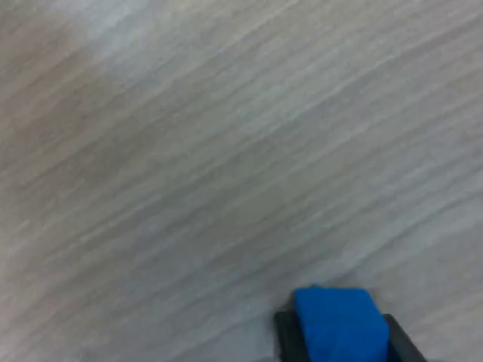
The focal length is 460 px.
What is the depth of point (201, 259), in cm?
16.1
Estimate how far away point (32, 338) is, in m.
0.170
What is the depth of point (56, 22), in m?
0.140
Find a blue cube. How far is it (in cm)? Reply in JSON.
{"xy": [344, 327], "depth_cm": 13.4}
